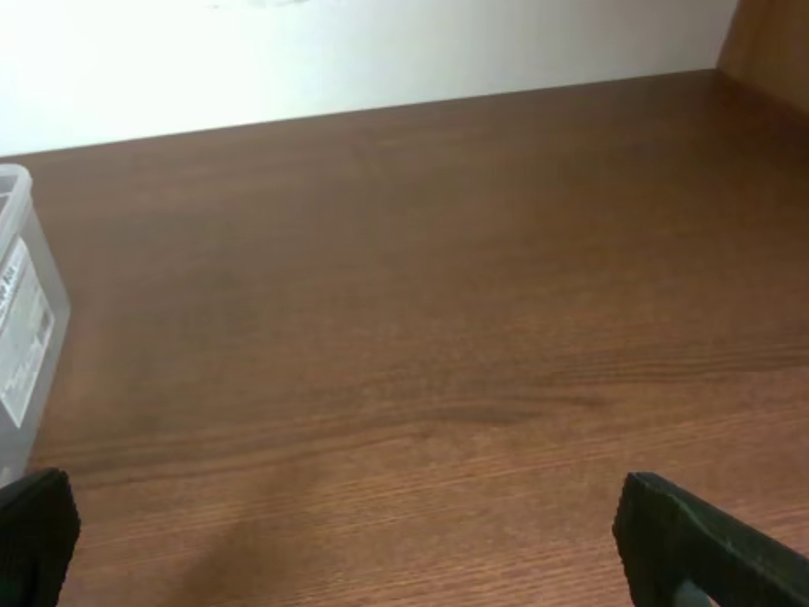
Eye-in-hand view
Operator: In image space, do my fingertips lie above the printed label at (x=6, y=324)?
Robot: no
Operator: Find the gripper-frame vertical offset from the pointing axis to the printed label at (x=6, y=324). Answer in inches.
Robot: 2.0 inches down
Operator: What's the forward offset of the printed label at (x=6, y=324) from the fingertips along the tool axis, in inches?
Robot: ~6.3 inches
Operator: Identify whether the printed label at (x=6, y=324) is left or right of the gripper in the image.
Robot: left
